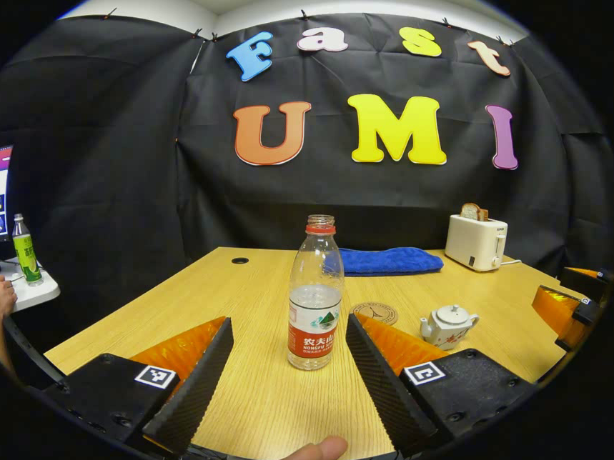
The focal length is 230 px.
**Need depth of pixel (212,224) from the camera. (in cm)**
81.5 cm

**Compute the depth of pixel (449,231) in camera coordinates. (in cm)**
66.2 cm

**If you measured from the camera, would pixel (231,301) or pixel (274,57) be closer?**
pixel (231,301)

